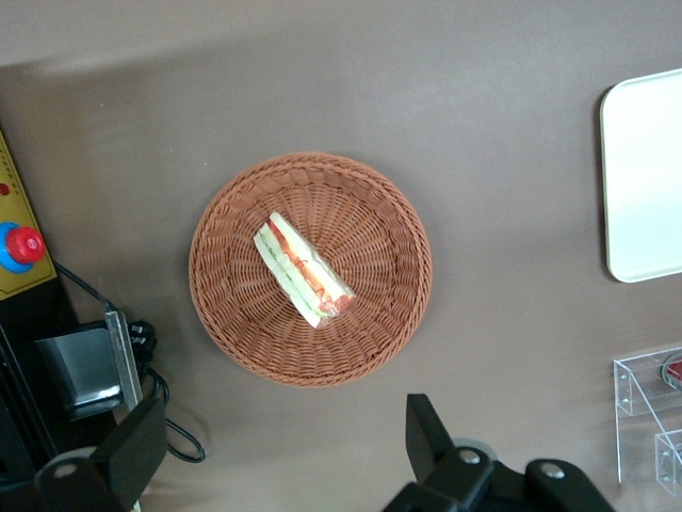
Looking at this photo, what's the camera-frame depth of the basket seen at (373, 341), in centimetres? 54.8 centimetres
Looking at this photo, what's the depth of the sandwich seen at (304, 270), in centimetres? 45.5 centimetres
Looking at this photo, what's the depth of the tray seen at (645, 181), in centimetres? 54.3 centimetres
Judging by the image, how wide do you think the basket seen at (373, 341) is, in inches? 11.5 inches
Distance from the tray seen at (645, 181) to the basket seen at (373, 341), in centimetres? 41.7 centimetres
